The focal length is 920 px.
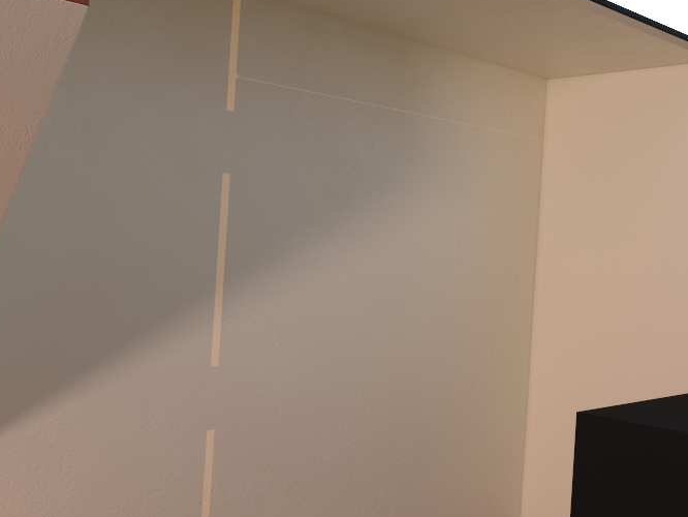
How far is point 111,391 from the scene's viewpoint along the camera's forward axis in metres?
2.52

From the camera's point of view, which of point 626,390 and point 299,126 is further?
point 626,390

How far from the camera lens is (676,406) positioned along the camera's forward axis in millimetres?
2489

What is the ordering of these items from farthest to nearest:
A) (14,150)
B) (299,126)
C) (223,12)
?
(299,126) → (223,12) → (14,150)

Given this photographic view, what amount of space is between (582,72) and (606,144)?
0.31 metres

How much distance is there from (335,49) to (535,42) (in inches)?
28.3

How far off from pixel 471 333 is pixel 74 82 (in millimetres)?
1795

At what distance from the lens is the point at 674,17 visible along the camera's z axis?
3.00m

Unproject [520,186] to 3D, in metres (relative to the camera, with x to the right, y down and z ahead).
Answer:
(0.72, -0.29, 3.69)

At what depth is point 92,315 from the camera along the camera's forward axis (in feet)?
8.10

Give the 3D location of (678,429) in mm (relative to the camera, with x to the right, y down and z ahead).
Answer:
(802, 411, 2153)

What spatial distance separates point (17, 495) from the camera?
2.38 metres

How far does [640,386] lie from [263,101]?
1785 mm

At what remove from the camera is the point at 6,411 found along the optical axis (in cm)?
234

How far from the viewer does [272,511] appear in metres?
2.94

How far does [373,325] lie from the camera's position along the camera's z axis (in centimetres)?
317

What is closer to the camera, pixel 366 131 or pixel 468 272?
pixel 366 131

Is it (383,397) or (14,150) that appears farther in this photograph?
(383,397)

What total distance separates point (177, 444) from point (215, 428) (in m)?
0.13

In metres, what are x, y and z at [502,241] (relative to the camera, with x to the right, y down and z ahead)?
(0.63, -0.07, 3.63)

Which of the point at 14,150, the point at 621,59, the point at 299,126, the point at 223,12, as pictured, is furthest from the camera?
the point at 621,59

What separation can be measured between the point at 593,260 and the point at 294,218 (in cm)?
134

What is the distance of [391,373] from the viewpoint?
10.6ft
